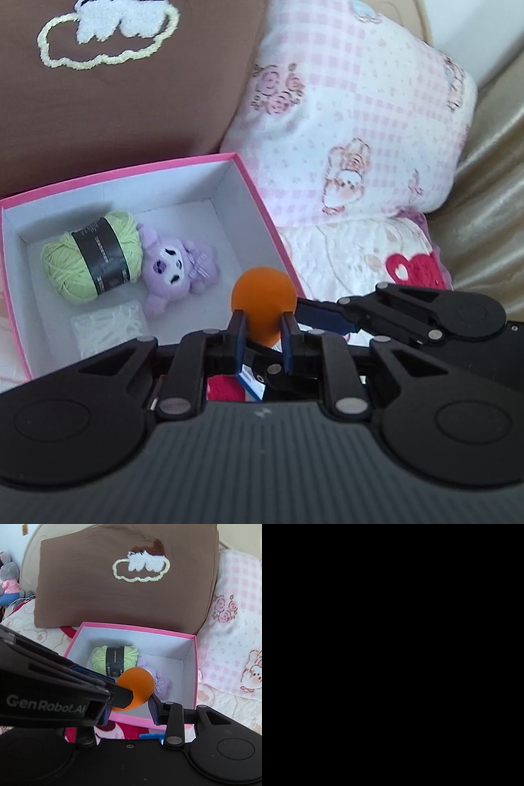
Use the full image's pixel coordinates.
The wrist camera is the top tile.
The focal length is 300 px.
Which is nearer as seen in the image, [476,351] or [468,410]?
[468,410]

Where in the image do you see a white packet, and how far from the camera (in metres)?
[110,329], 0.291 metres

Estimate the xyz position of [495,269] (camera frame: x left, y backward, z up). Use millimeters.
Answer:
(-686, -687, -30)

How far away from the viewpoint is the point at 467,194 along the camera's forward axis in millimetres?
780

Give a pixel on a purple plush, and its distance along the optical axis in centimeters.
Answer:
[179,268], 33.8 centimeters

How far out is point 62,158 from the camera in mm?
286

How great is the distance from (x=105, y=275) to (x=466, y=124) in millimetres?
782

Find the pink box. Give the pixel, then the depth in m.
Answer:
[12, 306], 0.192 m

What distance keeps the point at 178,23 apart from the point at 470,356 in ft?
1.20

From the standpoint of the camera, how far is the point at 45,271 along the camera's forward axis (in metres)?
0.26

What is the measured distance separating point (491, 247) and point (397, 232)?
0.40 metres

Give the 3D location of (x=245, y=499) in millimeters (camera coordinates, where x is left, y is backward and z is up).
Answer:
(3, -38, -39)

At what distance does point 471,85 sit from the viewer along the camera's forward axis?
0.48 meters

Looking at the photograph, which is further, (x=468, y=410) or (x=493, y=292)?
(x=493, y=292)

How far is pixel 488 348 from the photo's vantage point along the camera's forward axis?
0.11 meters

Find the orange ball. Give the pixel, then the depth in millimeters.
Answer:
(263, 302), 158 millimeters

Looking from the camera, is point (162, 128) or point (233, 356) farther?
point (162, 128)

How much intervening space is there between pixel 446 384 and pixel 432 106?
1.967 feet

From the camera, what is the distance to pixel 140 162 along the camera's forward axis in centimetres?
35.6

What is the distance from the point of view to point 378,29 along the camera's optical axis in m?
0.34

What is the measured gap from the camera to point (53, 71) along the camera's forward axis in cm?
20.5
